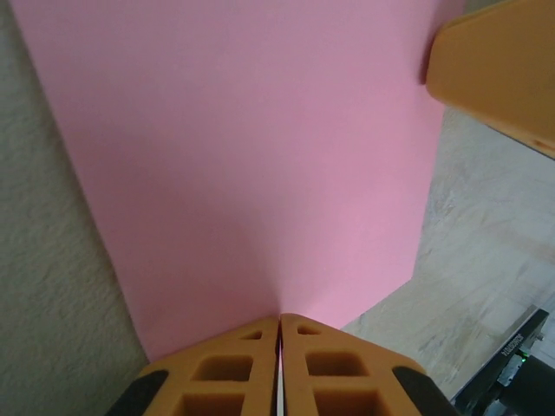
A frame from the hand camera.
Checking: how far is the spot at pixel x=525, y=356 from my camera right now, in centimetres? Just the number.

35.4

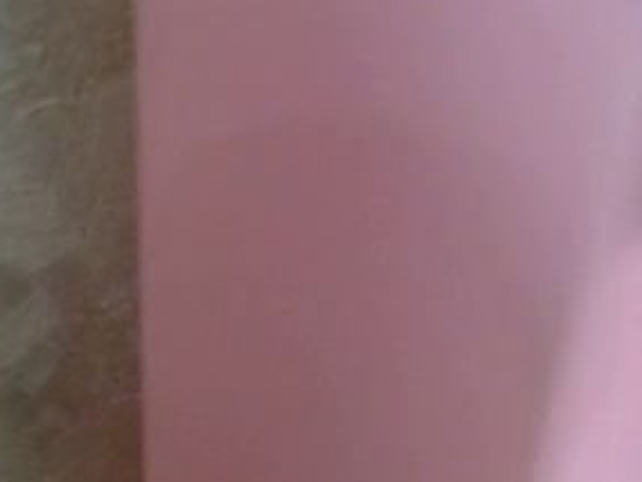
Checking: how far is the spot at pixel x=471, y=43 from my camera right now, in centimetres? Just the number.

9.4

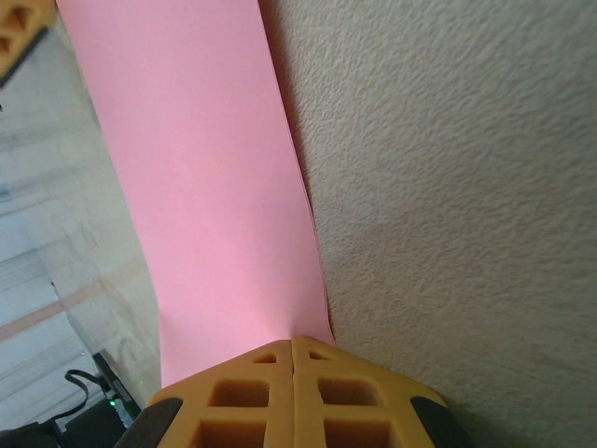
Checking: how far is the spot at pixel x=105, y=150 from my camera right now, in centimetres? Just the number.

13.4

